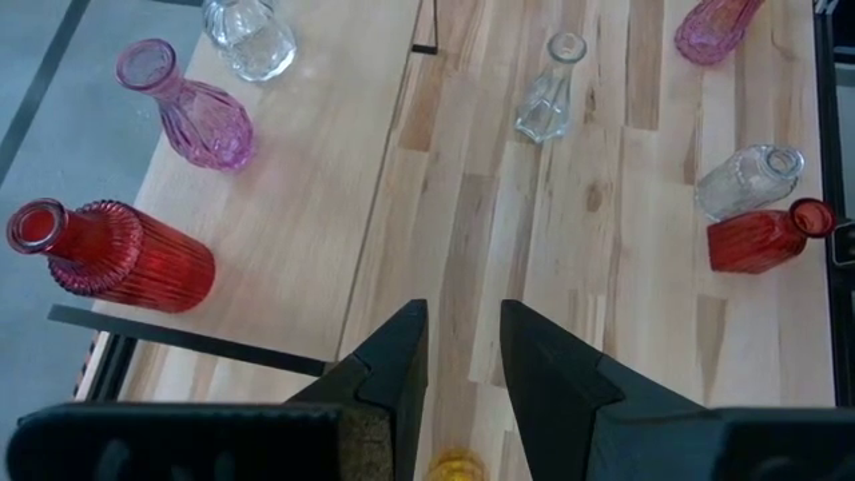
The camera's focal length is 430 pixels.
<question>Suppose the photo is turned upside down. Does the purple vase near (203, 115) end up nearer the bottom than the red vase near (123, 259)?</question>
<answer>Yes</answer>
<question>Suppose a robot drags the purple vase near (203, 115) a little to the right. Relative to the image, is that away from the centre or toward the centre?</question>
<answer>Toward the centre</answer>
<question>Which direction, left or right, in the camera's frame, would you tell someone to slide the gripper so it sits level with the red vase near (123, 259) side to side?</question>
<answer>Left</answer>
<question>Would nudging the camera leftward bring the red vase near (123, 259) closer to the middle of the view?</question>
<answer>Yes</answer>
